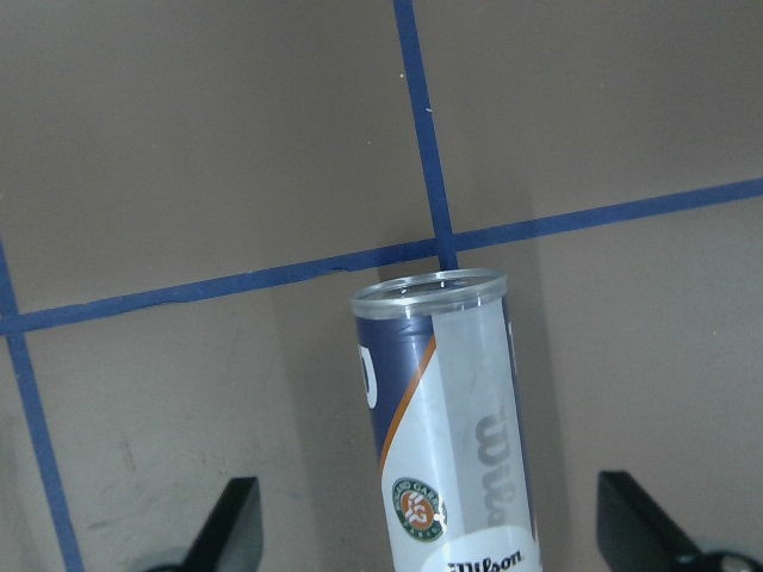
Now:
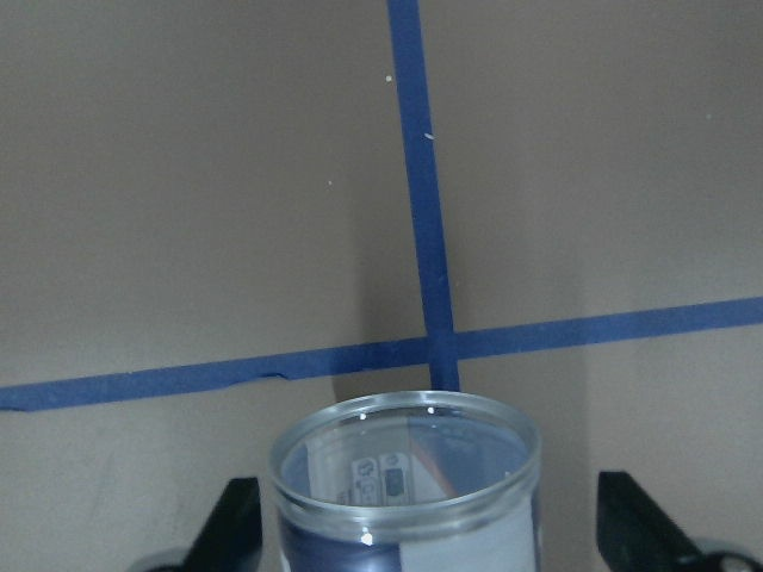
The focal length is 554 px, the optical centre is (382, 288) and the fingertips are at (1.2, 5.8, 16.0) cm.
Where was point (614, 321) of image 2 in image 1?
[554, 220]
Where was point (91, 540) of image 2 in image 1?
[229, 385]
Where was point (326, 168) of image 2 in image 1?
[365, 133]
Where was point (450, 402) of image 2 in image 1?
[454, 276]
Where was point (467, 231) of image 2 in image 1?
[457, 169]
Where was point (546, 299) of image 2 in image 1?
[509, 209]
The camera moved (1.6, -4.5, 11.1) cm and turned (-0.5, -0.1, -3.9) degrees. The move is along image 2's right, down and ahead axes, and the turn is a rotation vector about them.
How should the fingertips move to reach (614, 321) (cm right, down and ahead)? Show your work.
In image 1: (554, 220)
Lens distortion: small
With the camera's turn undone = (554, 220) rotated by (0.5, 0.1, 3.9) degrees = (560, 227)
Shift in y = 227 - 321 = -94 px
Pixels from centre = 227 - 288 = -61 px
Depth = (focal length × move down - pixels from centre × move ahead) / shift = (554 × (-4.5) - (-61) × 11.1) / (-94) = (-2493 - (-677.1)) / (-94) = -1815.9 / (-94) = 19.3 cm
Right of the camera = (x - centre x) × depth / focal length = (614 - 382) × 19.3 / 554 = 8.1 cm
Down from the camera = (y - centre y) × depth / focal length = (321 - 288) × 19.3 / 554 = 1.1 cm
Offset = (right, down, depth) - fingertips = (8.1, 1.1, 19.3) - (1.2, 5.8, 16.0) = (6.9, -4.7, 3.3) cm
Is that point where the fingertips would close? no
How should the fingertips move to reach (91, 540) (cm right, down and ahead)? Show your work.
In image 1: (229, 385)
Lens distortion: small
With the camera's turn undone = (229, 385) rotated by (0.5, 0.1, 3.9) degrees = (224, 369)
Shift in y = 369 - 540 = -171 px
Pixels from centre = 369 - 288 = 81 px
Depth = (focal length × move down - pixels from centre × move ahead) / shift = (554 × (-4.5) - 81 × 11.1) / (-171) = (-2493 - 899.1) / (-171) = -3392.1 / (-171) = 19.8 cm
Right of the camera = (x - centre x) × depth / focal length = (91 - 382) × 19.8 / 554 = -10.4 cm
Down from the camera = (y - centre y) × depth / focal length = (540 - 288) × 19.8 / 554 = 9.0 cm
Offset = (right, down, depth) - fingertips = (-10.4, 9.0, 19.8) - (1.2, 5.8, 16.0) = (-11.6, 3.2, 3.8) cm
Is that point where the fingertips would close? no
